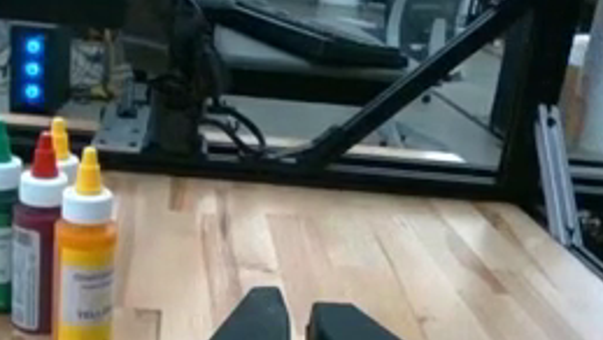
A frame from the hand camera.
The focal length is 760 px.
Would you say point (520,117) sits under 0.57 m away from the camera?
No.

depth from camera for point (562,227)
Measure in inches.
28.9 in.

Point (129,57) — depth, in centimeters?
74.0 cm.

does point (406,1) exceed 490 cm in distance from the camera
No.

